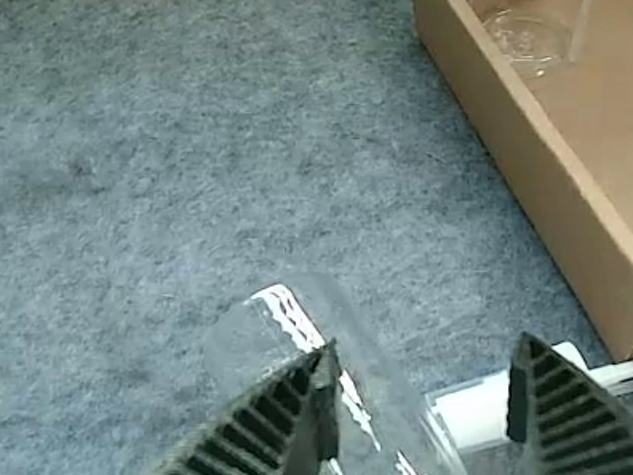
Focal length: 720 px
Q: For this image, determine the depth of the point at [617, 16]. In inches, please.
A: 10.6
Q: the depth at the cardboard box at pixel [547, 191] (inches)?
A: 8.0
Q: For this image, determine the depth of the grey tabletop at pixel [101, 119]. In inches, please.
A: 10.7
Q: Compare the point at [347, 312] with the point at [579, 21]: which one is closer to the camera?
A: point at [347, 312]
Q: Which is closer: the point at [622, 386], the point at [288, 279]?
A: point at [622, 386]
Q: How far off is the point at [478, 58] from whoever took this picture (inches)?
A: 8.9
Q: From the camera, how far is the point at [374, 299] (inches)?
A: 8.6
